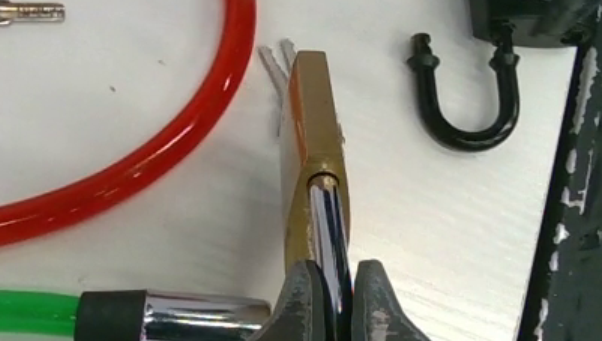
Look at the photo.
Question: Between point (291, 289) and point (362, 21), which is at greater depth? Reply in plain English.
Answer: Point (362, 21) is farther.

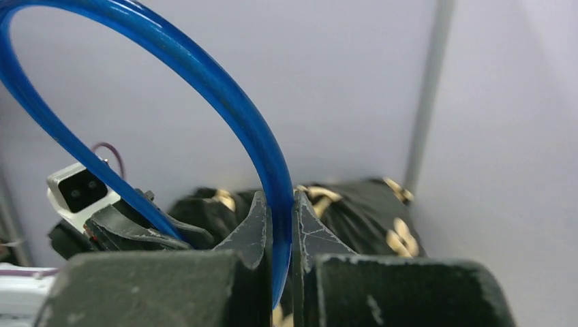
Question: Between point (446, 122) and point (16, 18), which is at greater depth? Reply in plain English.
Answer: Point (446, 122) is farther.

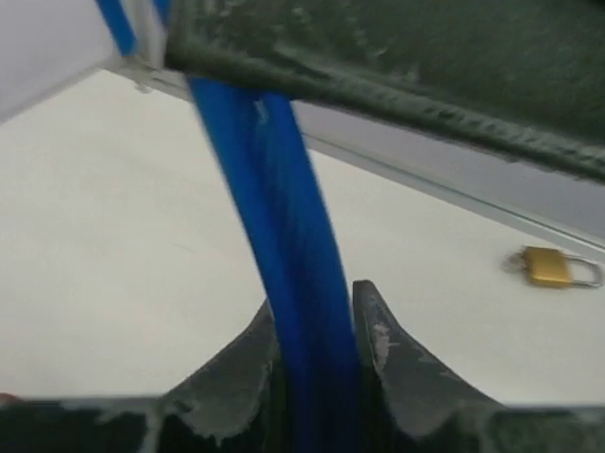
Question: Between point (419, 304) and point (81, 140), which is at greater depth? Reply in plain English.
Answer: Point (81, 140) is farther.

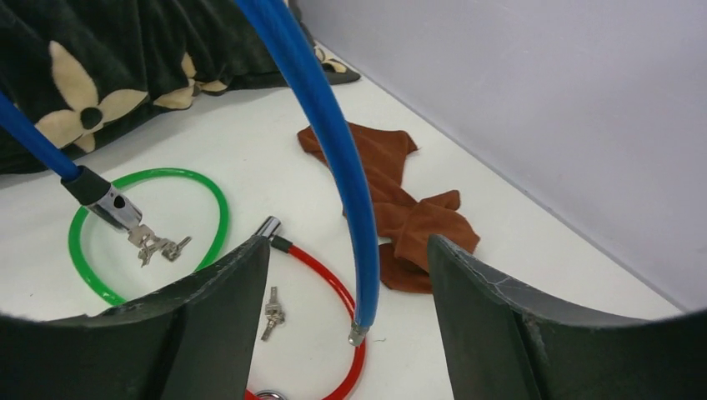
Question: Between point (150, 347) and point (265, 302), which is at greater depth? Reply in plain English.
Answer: Point (265, 302) is farther.

